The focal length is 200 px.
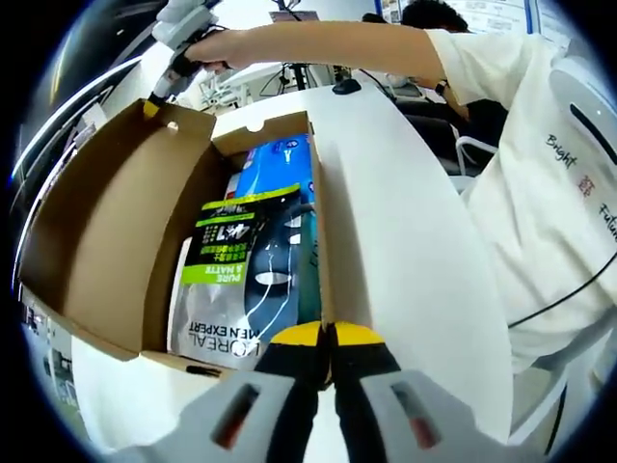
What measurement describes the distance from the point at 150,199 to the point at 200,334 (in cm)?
15.0

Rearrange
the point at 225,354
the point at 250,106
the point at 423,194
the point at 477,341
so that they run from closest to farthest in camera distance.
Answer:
the point at 225,354
the point at 477,341
the point at 423,194
the point at 250,106

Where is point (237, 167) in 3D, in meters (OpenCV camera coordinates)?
(-0.137, -0.106, 0.289)

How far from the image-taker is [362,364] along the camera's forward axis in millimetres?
71

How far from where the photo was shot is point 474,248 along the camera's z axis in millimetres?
190

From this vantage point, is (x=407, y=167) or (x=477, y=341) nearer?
(x=477, y=341)

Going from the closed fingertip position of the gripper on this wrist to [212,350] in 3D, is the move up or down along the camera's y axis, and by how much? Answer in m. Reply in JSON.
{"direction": "down", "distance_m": 0.034}

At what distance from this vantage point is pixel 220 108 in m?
2.622

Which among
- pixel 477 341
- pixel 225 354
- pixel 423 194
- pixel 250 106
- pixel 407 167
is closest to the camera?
pixel 225 354

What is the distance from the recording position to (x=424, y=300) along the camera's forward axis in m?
0.174

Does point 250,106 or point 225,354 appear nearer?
point 225,354

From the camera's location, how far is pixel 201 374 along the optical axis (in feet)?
0.302

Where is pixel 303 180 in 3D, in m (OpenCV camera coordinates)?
(-0.022, -0.055, 0.205)

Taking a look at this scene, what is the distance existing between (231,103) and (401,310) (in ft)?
10.877

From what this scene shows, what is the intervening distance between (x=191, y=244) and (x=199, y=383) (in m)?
0.163

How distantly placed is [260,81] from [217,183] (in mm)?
2197

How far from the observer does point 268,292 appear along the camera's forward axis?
13.4cm

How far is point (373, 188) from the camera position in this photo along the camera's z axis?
0.262m

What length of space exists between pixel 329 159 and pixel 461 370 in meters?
0.333

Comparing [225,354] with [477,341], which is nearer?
[225,354]

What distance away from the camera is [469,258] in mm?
185

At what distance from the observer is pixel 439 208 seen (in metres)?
0.228

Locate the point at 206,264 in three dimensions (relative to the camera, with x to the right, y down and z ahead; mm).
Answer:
(-103, 27, 155)

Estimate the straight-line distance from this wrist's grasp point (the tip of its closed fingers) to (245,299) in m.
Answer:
0.055

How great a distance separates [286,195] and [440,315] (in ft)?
0.622

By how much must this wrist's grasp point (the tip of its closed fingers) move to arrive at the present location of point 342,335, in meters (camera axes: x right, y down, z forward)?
(0.012, 0.002, -0.029)

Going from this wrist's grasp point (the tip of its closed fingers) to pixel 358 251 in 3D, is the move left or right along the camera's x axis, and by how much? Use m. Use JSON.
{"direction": "right", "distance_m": 0.039}
